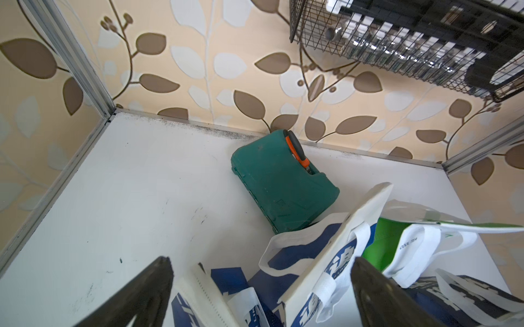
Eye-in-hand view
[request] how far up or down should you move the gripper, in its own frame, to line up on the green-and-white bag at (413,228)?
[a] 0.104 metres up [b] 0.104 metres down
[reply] [b]
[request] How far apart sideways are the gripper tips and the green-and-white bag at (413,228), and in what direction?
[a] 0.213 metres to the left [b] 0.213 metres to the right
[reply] [b]
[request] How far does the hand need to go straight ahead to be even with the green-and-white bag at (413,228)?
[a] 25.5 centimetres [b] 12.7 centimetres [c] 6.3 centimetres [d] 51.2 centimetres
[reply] [b]
